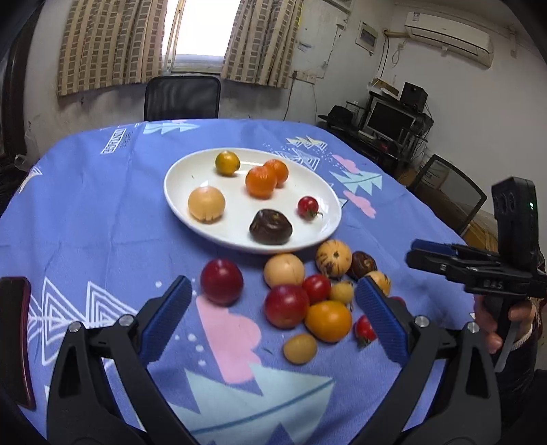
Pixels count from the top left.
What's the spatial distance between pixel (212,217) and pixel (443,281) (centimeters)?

around 37.5 cm

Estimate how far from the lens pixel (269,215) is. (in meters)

around 0.243 m

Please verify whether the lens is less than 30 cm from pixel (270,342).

yes

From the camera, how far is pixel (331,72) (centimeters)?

around 139.2 cm

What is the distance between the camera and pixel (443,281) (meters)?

around 0.256 m

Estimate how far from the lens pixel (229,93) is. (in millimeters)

around 1227 mm

